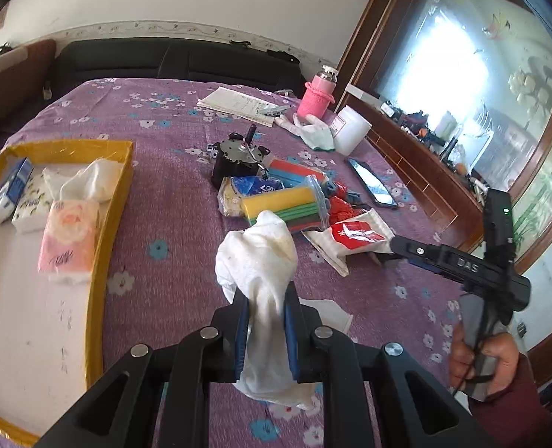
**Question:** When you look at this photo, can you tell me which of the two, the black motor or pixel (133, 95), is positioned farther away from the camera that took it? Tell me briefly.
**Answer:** Of the black motor and pixel (133, 95), the camera is farther from pixel (133, 95).

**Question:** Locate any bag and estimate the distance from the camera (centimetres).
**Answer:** (286, 205), 24.4 cm

